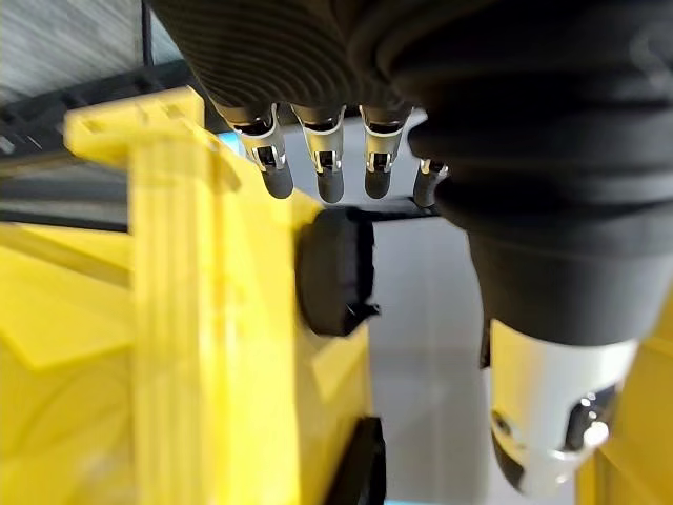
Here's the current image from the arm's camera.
How far is the spot at x=156, y=291 from me, looking through this camera in inches? 6.8
I need the actual distance from the spot at x=165, y=350 to the spot at x=503, y=334, not the on-screen one. Report lengths in inches. 6.4
What distance separates the spot at x=619, y=225 from the camera in inches? 1.7
Is the spot at x=274, y=150 nearer the camera than the spot at x=179, y=238, or is it the reverse? spot at x=274, y=150
Depth to the spot at x=165, y=350, please. Report lengths in inches. 6.7
What's the depth to the spot at x=586, y=271 in inches? 1.9
What's the range from the camera to the spot at x=503, y=334 in inches? 2.5
